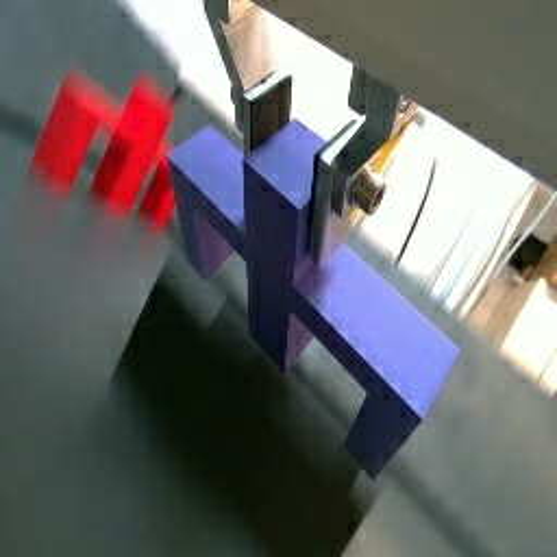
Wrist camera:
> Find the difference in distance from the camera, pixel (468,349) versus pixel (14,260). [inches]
9.3 inches
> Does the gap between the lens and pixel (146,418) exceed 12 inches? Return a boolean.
false
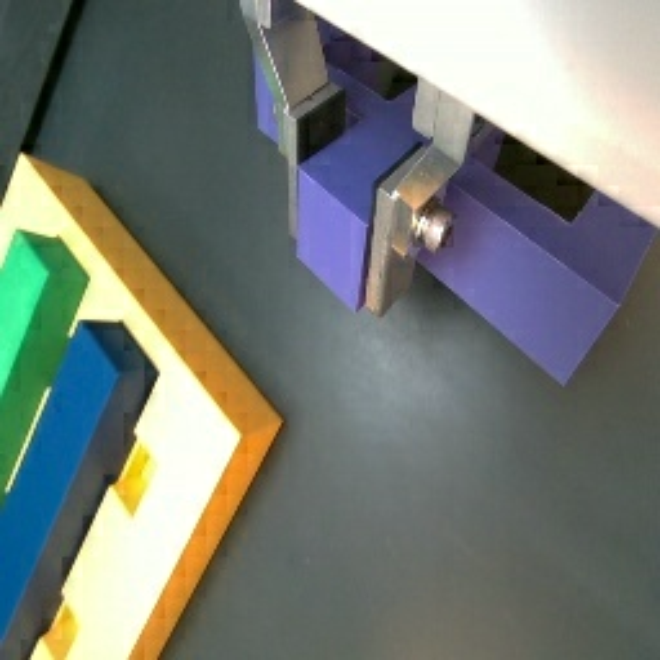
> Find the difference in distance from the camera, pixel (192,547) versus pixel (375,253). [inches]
4.4 inches
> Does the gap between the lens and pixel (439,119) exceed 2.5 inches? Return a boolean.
true
